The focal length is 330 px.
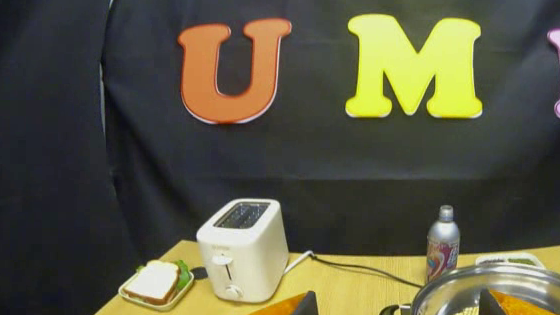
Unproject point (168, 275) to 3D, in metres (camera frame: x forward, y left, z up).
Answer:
(0.583, 0.246, -0.252)

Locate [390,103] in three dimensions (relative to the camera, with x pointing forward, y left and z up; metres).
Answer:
(0.698, -0.250, 0.144)

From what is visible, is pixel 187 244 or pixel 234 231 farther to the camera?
pixel 187 244

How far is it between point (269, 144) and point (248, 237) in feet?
1.029

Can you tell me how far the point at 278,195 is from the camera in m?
0.789

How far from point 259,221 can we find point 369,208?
0.313 meters

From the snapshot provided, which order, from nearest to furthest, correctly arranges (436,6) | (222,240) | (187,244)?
(222,240), (436,6), (187,244)

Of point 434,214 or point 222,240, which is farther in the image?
point 434,214

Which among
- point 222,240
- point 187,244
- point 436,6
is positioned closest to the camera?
point 222,240

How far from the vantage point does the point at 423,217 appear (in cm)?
72.4

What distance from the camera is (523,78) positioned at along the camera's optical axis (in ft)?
1.966

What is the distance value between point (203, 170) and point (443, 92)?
2.076 feet

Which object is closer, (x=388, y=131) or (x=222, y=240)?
(x=222, y=240)

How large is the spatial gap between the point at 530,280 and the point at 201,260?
0.670 meters

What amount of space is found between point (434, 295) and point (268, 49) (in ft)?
2.201

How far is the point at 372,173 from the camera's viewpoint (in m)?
0.734

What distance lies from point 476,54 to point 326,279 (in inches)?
26.73

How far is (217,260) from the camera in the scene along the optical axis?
1.667 ft

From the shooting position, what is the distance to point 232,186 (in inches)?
31.94

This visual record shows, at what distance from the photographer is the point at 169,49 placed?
784 mm

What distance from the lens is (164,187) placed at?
85.7 centimetres

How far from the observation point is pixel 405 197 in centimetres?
72.6

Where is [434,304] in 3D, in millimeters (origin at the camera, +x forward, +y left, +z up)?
(352, -189, -229)
